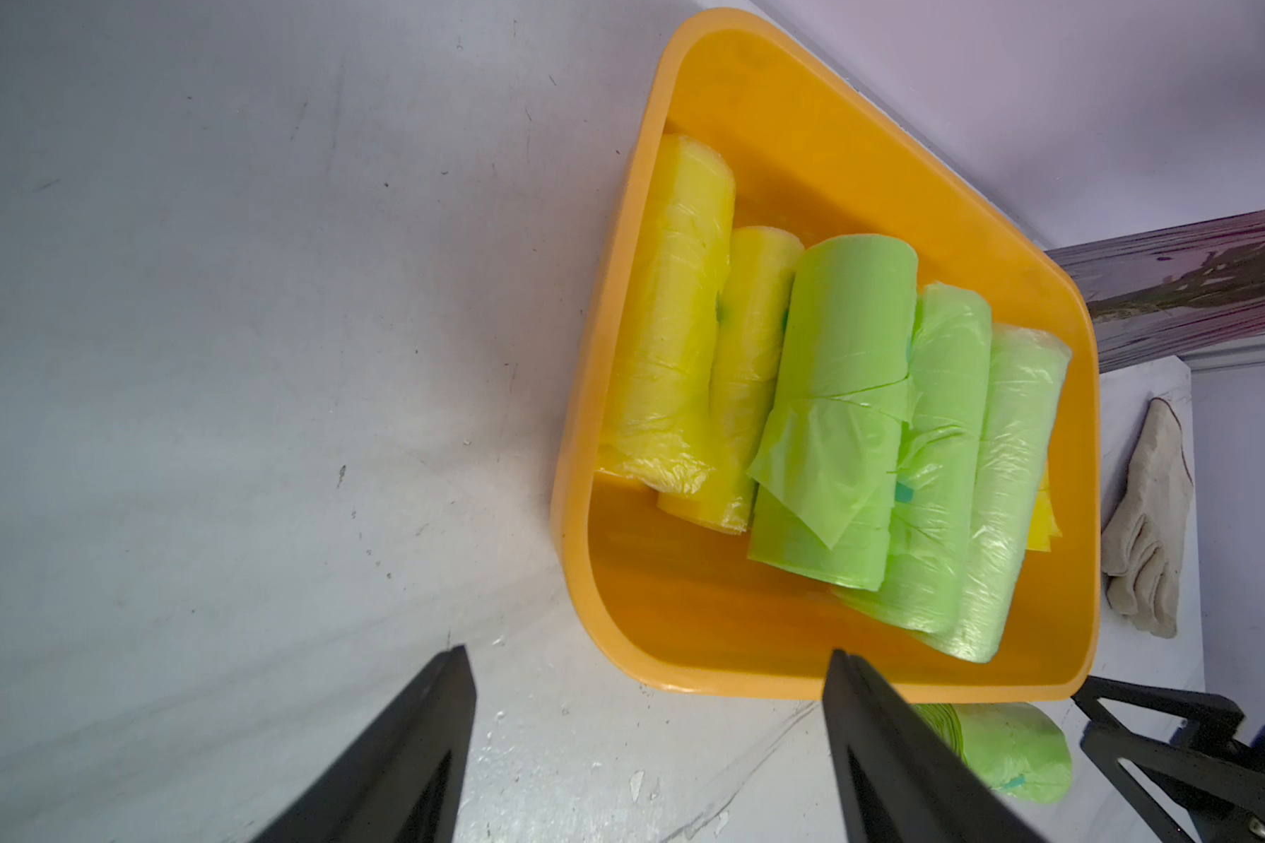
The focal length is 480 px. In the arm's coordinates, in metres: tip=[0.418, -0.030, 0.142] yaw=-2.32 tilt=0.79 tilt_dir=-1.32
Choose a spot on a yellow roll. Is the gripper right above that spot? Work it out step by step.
Yellow roll: at (765, 249)
Where the gripper would land: (585, 624)
Gap right in the picture ≈ 0.086 m
Gap up in the picture ≈ 0.139 m
Picture right, in the arm's axes = (cos(yaw), sin(yaw)) = (cos(-2.32), sin(-2.32)) = (-0.681, -0.732)
Picture up, in the arm's axes = (-sin(yaw), cos(yaw)) = (0.732, -0.681)
Move = gap right × picture right + gap up × picture up = 0.086 × (-0.681, -0.732) + 0.139 × (0.732, -0.681) = (0.043, -0.158) m
Target = tip + move = (0.418, -0.030) + (0.043, -0.158) = (0.461, -0.188) m
Distance to move = √(0.043² + (-0.158)²) = 0.164 m
Lined up (within 0.02 m)? 0.164 ≥ 0.02, so no
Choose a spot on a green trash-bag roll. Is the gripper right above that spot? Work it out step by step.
Green trash-bag roll: at (822, 467)
Where the gripper would land: (585, 624)
Gap right in the picture ≈ 0.077 m
Gap up in the picture ≈ 0.045 m
Picture right, in the arm's axes = (cos(yaw), sin(yaw)) = (cos(-2.32), sin(-2.32)) = (-0.681, -0.732)
Picture up, in the arm's axes = (-sin(yaw), cos(yaw)) = (0.732, -0.681)
Move = gap right × picture right + gap up × picture up = 0.077 × (-0.681, -0.732) + 0.045 × (0.732, -0.681) = (-0.019, -0.087) m
Target = tip + move = (0.418, -0.030) + (-0.019, -0.087) = (0.399, -0.117) m
Distance to move = √((-0.019)² + (-0.087)²) = 0.089 m
Lined up (within 0.02 m)? 0.089 ≥ 0.02, so no
